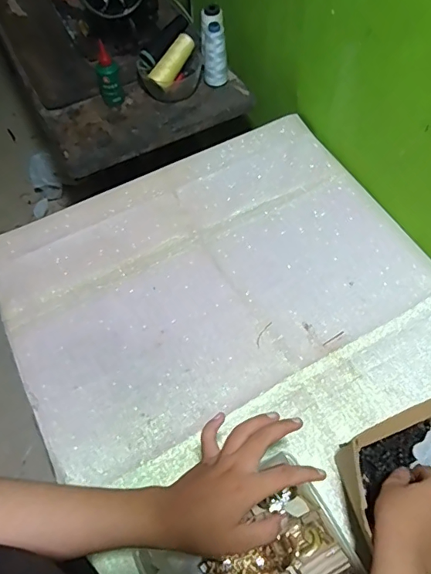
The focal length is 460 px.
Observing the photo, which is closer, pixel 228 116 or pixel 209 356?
pixel 209 356

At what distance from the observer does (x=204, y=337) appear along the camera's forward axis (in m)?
0.639

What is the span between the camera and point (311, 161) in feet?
2.567

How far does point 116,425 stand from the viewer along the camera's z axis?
0.583 metres

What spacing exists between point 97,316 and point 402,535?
46.3cm

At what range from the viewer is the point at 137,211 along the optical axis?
0.748 m

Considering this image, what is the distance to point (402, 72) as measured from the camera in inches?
23.04

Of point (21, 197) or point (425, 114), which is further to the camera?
point (21, 197)

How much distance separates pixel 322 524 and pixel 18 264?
0.555m

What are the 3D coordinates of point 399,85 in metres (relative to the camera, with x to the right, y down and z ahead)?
(0.242, -0.265, 0.599)

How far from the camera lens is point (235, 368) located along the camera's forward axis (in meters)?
0.617

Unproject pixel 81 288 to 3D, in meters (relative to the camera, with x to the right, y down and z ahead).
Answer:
(-0.203, 0.002, 0.690)

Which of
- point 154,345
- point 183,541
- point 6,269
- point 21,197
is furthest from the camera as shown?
point 21,197

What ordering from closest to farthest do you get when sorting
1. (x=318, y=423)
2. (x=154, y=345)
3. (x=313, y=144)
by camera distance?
(x=318, y=423), (x=154, y=345), (x=313, y=144)

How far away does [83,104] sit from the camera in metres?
0.876

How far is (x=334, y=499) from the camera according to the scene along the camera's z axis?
528mm

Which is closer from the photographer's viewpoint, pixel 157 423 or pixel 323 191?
pixel 157 423

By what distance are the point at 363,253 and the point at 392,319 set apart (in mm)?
115

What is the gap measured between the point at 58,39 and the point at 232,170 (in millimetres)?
472

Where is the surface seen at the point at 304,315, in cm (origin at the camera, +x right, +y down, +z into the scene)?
(12.7, 4.0, 65.0)

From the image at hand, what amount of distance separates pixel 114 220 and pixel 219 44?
38.2 cm

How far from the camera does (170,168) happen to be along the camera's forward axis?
0.782m

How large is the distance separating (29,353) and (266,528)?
0.403m
